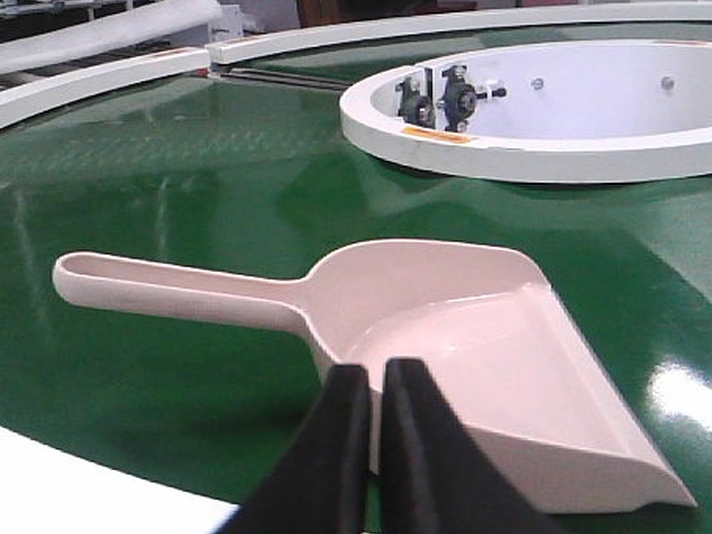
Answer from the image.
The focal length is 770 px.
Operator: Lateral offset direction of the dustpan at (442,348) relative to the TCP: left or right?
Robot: right
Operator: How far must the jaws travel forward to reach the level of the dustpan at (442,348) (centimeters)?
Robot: 29.1 centimeters
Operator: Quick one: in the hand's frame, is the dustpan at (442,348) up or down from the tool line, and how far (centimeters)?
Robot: down by 16.5 centimeters
